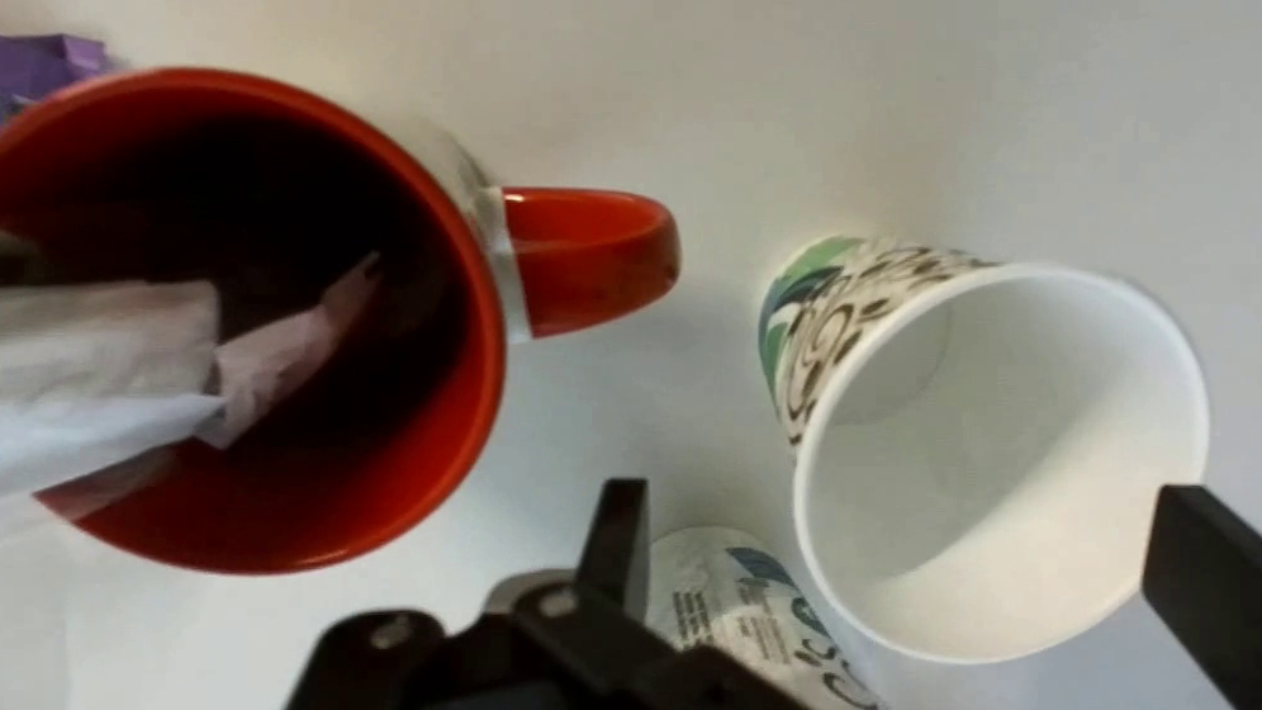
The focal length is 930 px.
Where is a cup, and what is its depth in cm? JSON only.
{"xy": [992, 401], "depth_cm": 26.2}
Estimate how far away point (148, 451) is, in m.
0.166
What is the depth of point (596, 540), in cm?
13.3
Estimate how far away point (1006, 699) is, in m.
0.356
